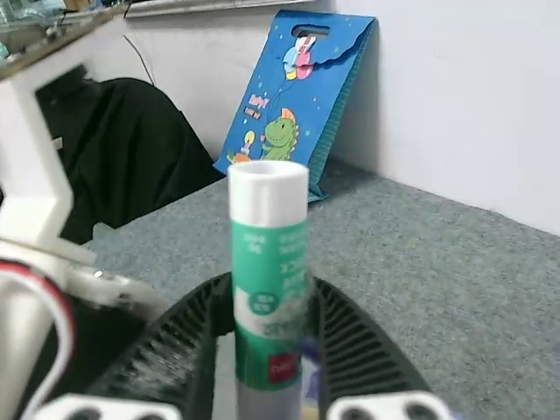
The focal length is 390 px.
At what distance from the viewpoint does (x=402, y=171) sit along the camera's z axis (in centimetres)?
55.2

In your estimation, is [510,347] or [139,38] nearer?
[510,347]

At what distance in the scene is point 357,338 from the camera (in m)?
0.095

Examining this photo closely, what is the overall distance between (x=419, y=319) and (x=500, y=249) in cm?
13.2

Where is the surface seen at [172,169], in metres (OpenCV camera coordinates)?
(-0.211, -0.075, 0.720)

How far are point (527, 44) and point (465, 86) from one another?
0.073 metres

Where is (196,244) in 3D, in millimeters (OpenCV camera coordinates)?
(-119, 44, 508)

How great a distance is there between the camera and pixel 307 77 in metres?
0.522

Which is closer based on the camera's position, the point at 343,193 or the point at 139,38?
the point at 343,193

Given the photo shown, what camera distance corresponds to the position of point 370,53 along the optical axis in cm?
50.3

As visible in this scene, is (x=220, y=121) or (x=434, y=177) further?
(x=220, y=121)

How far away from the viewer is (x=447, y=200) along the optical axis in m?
0.500

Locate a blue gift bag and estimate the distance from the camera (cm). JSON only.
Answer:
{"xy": [297, 97], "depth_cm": 53.0}

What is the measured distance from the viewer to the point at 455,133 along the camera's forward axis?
0.465 m

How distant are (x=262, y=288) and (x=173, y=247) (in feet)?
1.421

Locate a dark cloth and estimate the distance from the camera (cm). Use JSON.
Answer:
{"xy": [132, 149], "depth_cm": 75.4}

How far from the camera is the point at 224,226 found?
532mm

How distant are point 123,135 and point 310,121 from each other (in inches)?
16.60

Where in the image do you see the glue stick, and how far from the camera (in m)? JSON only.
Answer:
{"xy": [267, 280], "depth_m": 0.100}

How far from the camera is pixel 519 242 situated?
418 millimetres
